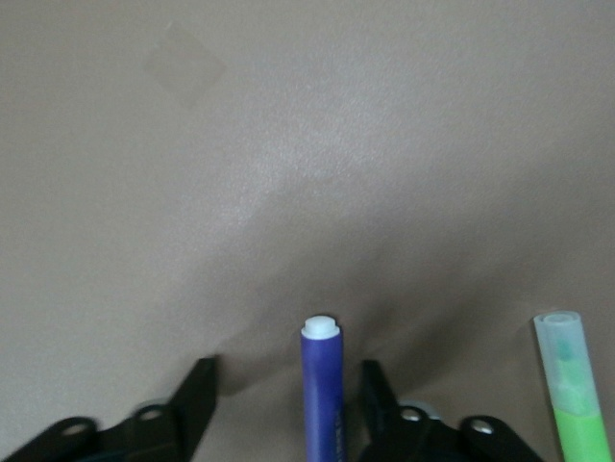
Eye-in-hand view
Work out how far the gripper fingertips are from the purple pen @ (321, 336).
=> 4.1 centimeters.
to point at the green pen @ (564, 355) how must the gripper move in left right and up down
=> Right 10.5 centimeters and up 2.0 centimeters.
